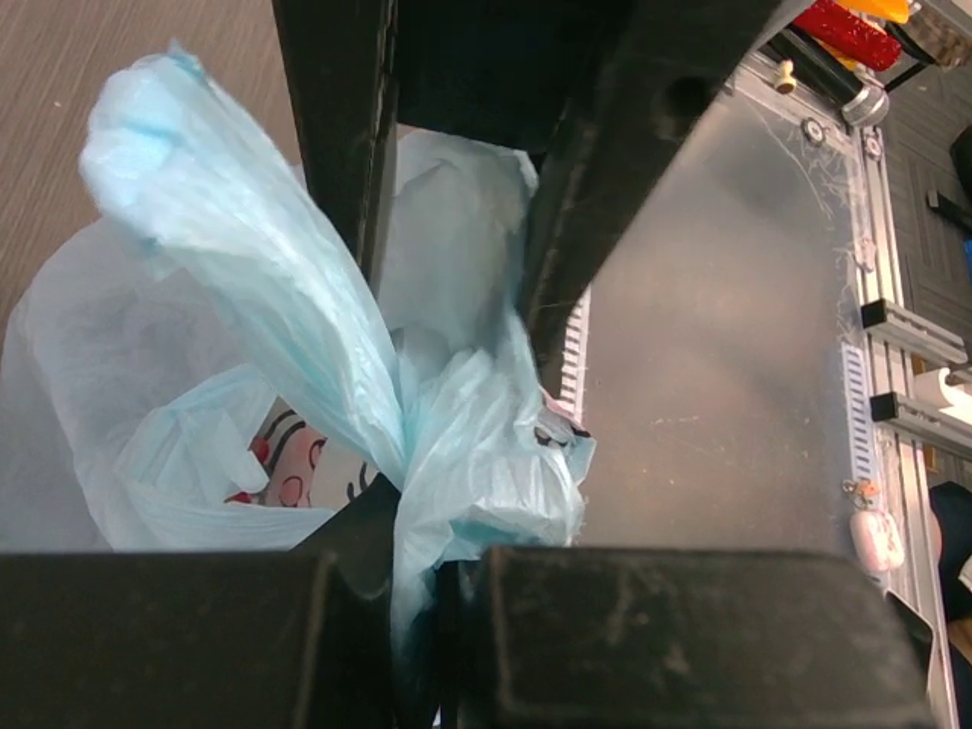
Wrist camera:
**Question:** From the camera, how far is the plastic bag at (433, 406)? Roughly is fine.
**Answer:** approximately 11 cm

